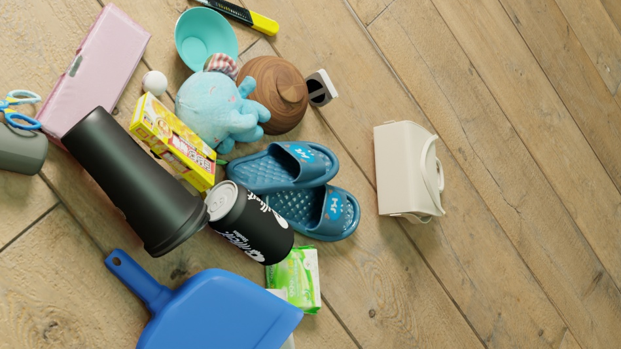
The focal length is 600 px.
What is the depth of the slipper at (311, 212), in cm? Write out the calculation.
Opposite edges: (261, 195), (359, 220)
True span across the line of sight ≈ 17.6 cm
Span in the image = √((359 - 261)² + (220 - 195)²) = 101 px
Depth = focal length × true span / span in the image = 600 × 17.6 / 101 = 104.6 cm
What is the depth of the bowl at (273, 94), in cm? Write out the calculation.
Opposite edges: (252, 58), (292, 129)
True span across the line of sight ≈ 14.4 cm
Span in the image = √((292 - 252)² + (129 - 58)²) = 81 px
Depth = focal length × true span / span in the image = 600 × 14.4 / 81 = 106.7 cm
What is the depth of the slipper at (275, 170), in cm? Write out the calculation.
Opposite edges: (225, 173), (338, 158)
True span across the line of sight ≈ 19.1 cm
Span in the image = √((338 - 225)² + (173 - 158)²) = 114 px
Depth = focal length × true span / span in the image = 600 × 19.1 / 114 = 100.5 cm
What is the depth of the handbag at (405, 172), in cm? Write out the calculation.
Opposite edges: (406, 120), (412, 223)
True span across the line of sight ≈ 20.5 cm
Span in the image = √((412 - 406)² + (223 - 120)²) = 103 px
Depth = focal length × true span / span in the image = 600 × 20.5 / 103 = 119.4 cm
